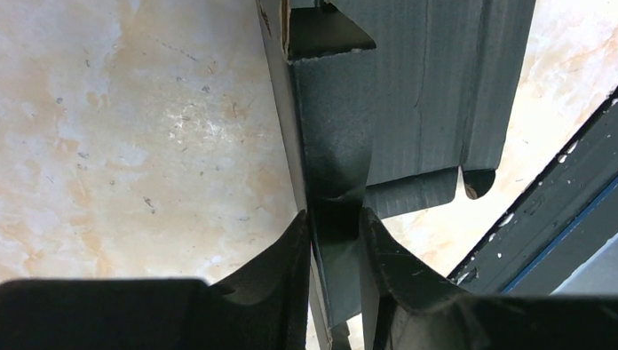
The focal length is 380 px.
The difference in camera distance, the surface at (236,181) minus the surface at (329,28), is 0.111 m.
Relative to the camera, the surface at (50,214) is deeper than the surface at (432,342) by 0.160 m.
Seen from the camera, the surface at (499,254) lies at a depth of 0.298 m.
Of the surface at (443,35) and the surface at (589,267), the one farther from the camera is the surface at (589,267).
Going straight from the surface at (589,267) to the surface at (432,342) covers 0.381 m.
